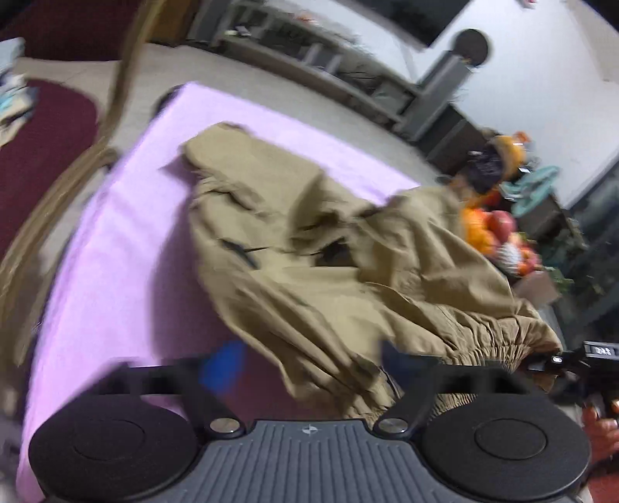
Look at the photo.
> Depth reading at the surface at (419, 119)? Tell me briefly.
Close to 2.121m.
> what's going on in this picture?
a black gripper is in front of a khaki piece of clothing, with furniture and some colourful things blurred in the background.
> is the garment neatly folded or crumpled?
it's crumpled and loosely spread out.
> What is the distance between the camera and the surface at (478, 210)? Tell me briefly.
0.623m.
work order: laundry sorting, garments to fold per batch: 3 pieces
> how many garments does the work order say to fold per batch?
3 pieces
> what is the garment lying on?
a lilac cloth-covered surface
